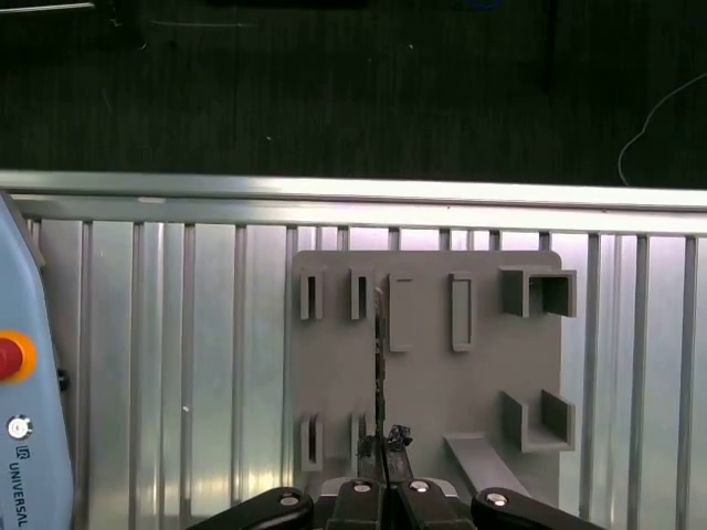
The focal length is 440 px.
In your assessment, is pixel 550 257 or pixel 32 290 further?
pixel 550 257

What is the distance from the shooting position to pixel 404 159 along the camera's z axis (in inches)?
45.97

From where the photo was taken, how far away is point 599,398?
347 millimetres

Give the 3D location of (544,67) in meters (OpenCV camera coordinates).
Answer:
(0.521, -0.551, 1.176)

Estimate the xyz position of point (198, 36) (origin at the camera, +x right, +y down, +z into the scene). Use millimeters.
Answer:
(-408, -622, 1153)

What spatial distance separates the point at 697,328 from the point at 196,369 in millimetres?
400

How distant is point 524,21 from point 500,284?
3.728 ft

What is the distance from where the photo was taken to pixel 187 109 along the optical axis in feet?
3.81

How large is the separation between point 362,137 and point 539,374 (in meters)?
0.94

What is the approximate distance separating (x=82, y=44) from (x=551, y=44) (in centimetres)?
124.8

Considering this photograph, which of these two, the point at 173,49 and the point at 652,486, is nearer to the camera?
the point at 652,486

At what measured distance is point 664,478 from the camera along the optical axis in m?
0.35

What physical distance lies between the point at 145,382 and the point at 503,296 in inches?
11.22

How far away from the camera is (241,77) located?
45.58 inches

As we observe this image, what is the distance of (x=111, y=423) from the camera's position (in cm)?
33.8

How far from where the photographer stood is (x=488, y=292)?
33.7 cm

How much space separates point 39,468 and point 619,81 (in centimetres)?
145.5

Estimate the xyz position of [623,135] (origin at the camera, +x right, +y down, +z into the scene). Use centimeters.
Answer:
(74.5, -37.2, 118.7)

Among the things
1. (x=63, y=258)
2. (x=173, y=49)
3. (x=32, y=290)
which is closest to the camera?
(x=32, y=290)

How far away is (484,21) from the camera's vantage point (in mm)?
1171

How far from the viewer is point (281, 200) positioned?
1.115ft

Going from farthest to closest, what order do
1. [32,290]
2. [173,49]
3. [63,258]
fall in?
[173,49] → [63,258] → [32,290]
